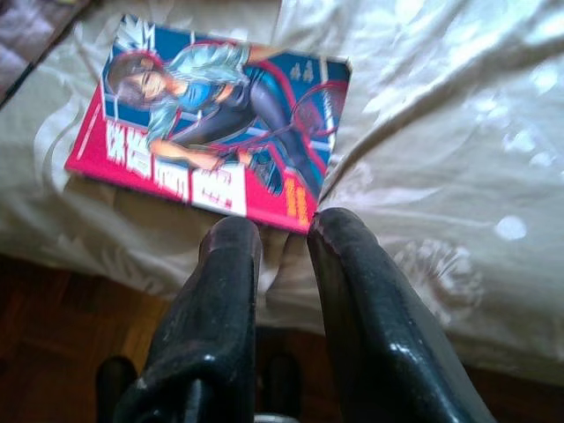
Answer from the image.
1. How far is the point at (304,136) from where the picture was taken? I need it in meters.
0.274 meters.
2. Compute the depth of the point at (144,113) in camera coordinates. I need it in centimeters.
28.3 centimeters.
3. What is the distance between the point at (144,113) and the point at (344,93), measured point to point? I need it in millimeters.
159 millimeters.
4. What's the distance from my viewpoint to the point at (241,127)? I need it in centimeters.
27.5 centimeters.
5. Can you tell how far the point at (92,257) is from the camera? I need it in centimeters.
33.5 centimeters.
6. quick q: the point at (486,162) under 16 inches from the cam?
Yes.
